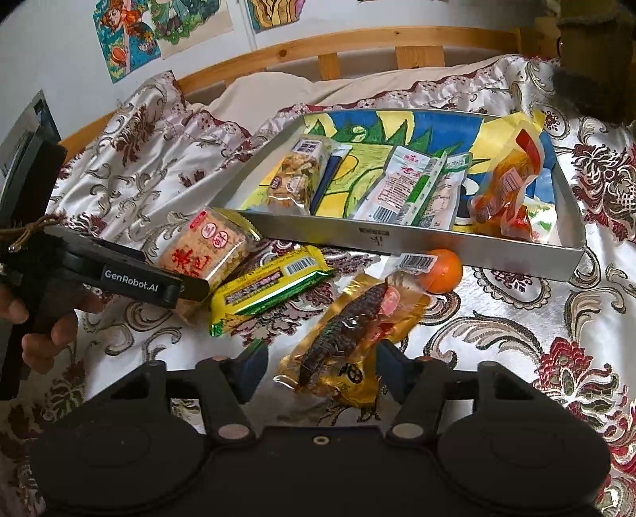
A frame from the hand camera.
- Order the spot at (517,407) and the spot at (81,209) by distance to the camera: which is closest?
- The spot at (517,407) sits closer.
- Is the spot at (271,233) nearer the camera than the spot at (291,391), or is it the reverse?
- the spot at (291,391)
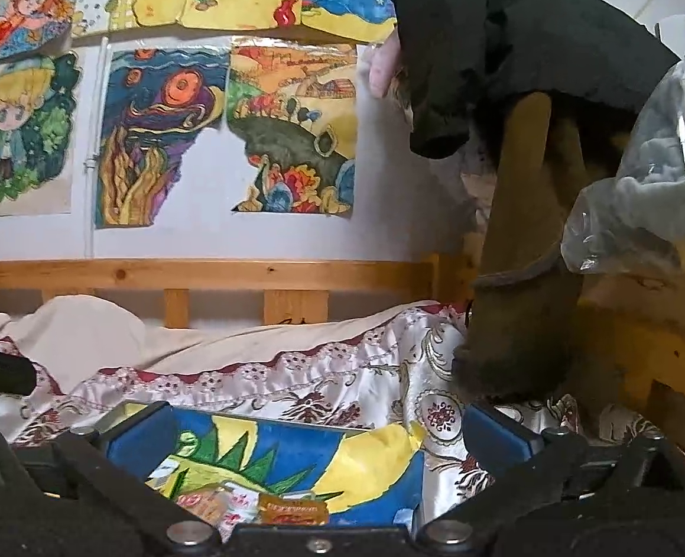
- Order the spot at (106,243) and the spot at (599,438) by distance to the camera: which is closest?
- The spot at (599,438) sits closer.
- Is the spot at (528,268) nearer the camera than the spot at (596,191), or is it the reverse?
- the spot at (596,191)
